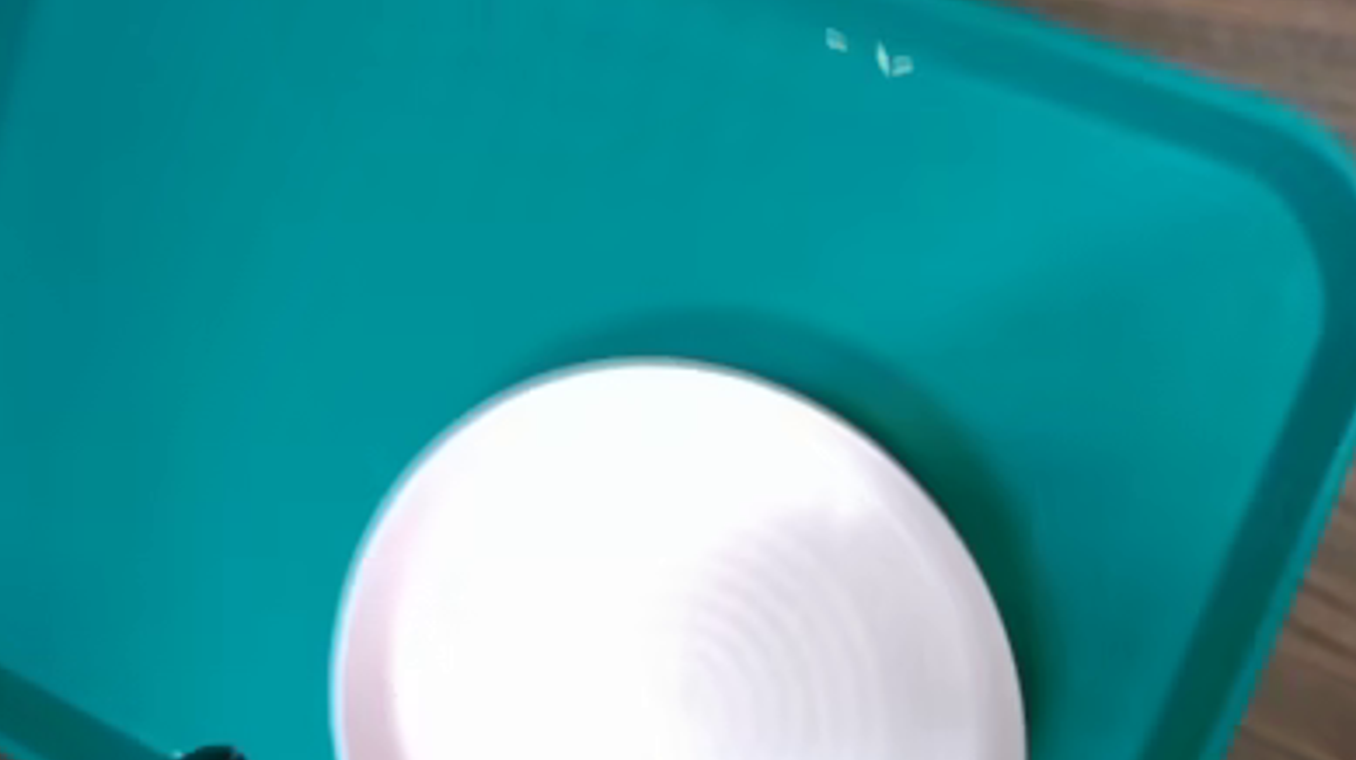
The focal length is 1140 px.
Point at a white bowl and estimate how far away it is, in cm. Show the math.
Pixel: (681, 719)
Endpoints: (332, 697), (1019, 697)
Span in pixels = 1019 - 332 = 687 px
Physical span: about 18.6 cm
Depth = focal length * physical span / span in pixels = 1140 * 18.6 / 687 = 30.9 cm
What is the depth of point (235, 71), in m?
0.338
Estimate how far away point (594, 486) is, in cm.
30.8
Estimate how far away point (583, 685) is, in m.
0.315
